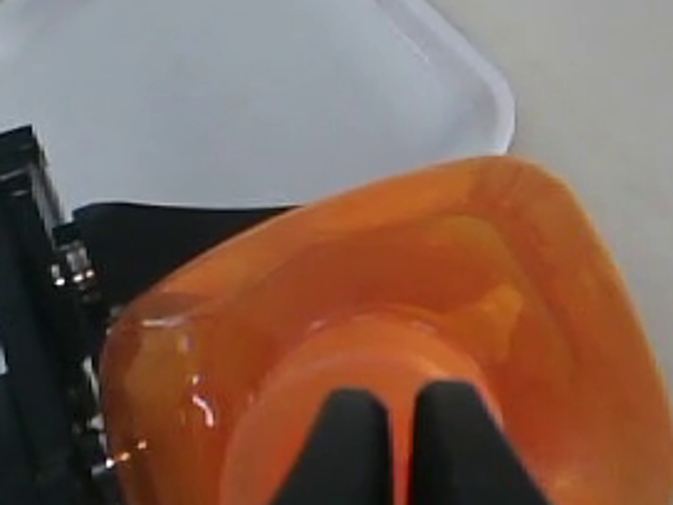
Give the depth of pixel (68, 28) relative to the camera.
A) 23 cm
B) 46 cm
B

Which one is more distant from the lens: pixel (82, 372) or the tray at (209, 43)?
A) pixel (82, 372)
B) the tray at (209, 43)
B

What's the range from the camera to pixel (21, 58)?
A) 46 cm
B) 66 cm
A

